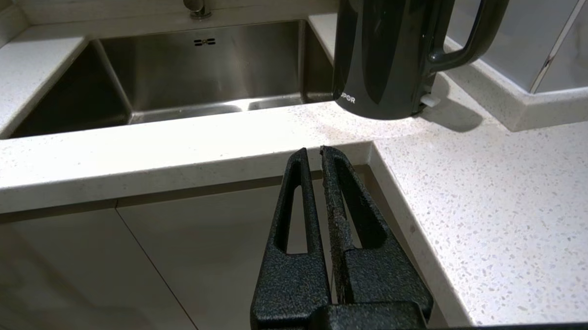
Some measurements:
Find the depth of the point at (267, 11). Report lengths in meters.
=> 0.78
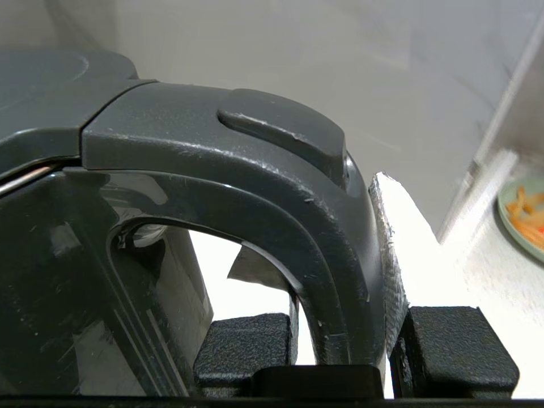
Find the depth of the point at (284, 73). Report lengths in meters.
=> 0.32
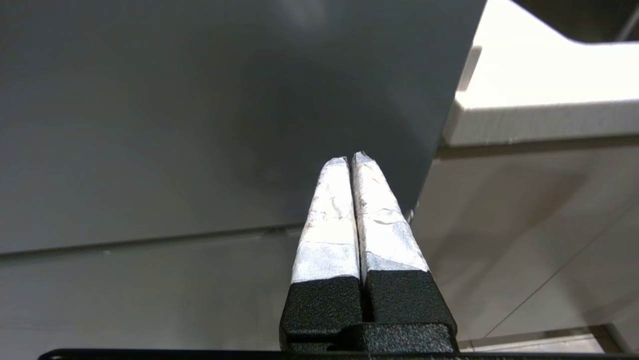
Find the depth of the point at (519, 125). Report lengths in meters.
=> 0.29
